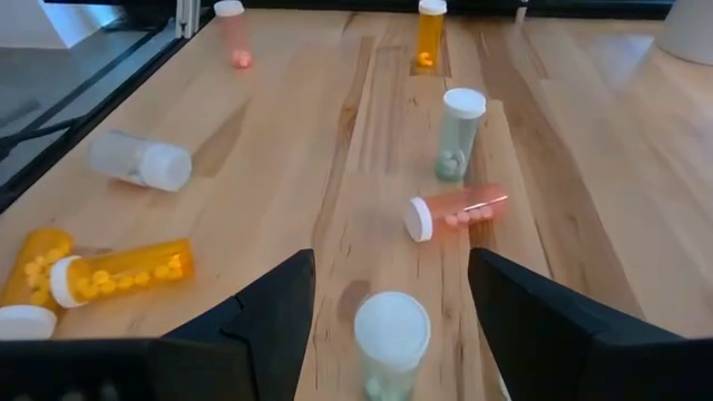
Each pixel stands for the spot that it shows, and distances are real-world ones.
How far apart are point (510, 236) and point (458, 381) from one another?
0.098 metres

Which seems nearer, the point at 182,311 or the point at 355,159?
the point at 182,311

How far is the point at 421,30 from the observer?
0.365m

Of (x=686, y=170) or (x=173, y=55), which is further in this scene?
(x=173, y=55)

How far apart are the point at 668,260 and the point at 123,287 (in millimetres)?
313

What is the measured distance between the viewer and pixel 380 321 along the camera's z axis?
124mm

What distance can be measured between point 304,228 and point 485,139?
6.56 inches

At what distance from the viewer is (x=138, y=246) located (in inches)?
8.78

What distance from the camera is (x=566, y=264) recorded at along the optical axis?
0.693ft

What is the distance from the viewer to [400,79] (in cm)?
36.8

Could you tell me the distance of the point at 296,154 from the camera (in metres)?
0.286

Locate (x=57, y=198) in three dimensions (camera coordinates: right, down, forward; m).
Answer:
(-0.217, -0.003, 0.252)

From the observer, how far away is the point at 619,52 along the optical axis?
0.408 m

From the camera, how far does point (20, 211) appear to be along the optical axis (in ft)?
0.801

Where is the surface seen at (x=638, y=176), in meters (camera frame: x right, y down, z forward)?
(0.203, -0.019, 0.263)

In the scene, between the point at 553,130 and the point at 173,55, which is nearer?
the point at 553,130

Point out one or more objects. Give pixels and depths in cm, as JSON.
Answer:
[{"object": "upright bottle", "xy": [390, 342], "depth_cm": 11.9}]

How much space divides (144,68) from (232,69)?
0.097 m
